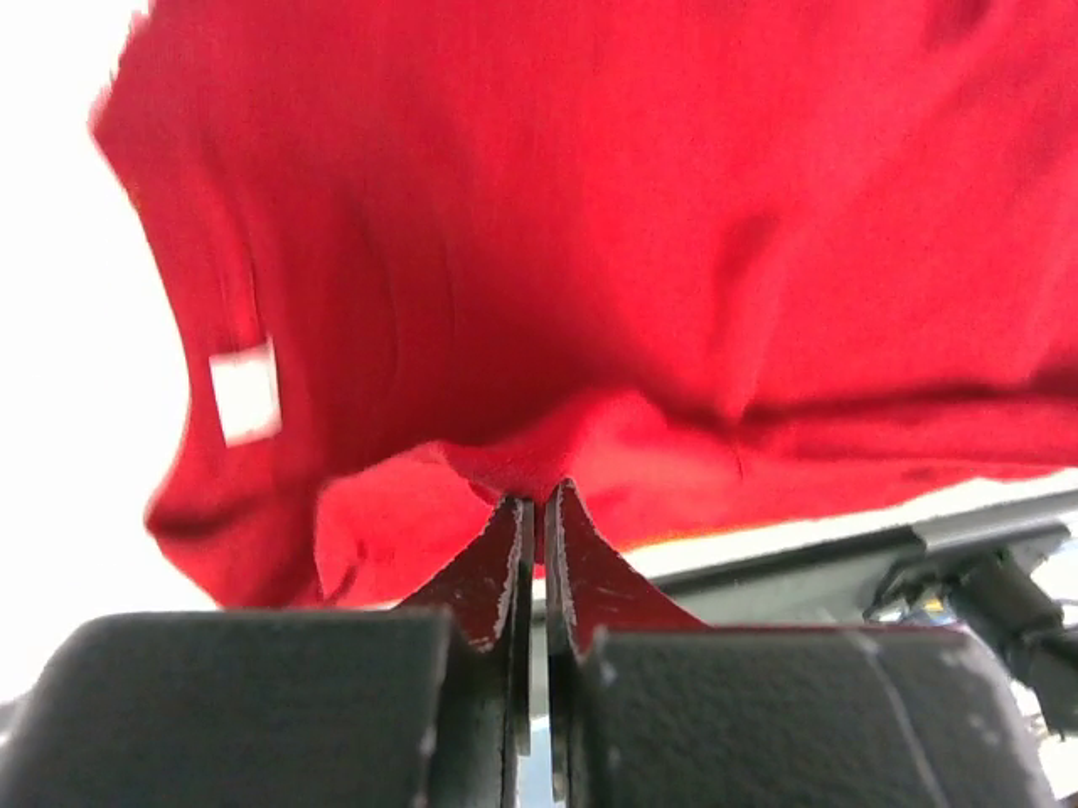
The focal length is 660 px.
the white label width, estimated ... 2 cm
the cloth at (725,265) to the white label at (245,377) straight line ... 18 cm
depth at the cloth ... 26 cm
